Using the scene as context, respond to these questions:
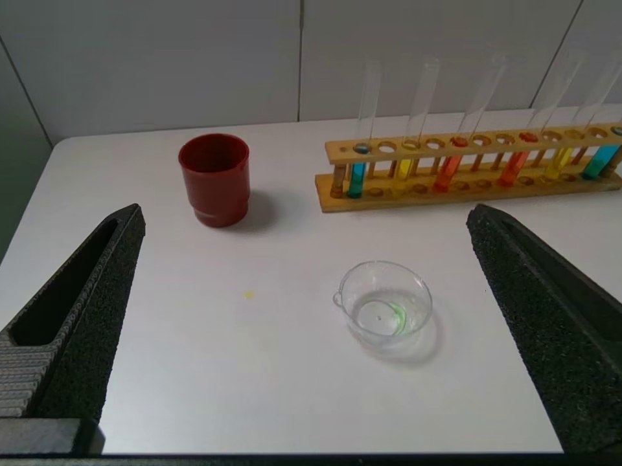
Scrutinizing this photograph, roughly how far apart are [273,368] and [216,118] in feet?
1.420

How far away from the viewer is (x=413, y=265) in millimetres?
487

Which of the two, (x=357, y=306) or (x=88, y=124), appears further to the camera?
(x=88, y=124)

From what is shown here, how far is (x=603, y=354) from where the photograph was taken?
7.7 centimetres

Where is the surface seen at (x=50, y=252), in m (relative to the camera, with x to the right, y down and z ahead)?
(-0.312, 0.023, 0.471)

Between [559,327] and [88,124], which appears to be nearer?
[559,327]

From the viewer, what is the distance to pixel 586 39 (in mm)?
669

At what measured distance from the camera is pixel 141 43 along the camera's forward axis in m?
0.559

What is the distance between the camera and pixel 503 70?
686mm

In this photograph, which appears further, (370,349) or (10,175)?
(10,175)

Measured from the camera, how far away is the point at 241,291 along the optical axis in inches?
17.72

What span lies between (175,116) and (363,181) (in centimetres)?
32.5

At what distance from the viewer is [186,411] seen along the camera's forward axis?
0.362 m

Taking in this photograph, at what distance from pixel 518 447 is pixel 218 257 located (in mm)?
339

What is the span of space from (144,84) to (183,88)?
58 mm

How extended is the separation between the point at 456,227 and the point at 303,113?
30.9 cm

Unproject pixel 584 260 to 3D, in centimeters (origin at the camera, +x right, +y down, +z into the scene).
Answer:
(31.3, 3.2, 50.7)

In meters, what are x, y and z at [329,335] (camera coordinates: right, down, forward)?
(0.017, 0.102, 0.421)

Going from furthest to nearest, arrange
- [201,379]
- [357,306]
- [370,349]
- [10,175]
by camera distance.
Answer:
[10,175]
[357,306]
[370,349]
[201,379]

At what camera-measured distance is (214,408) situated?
36.6 cm

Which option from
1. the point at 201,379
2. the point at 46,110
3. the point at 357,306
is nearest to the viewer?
the point at 201,379

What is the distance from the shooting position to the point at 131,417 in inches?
13.99

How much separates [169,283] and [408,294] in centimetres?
25.7
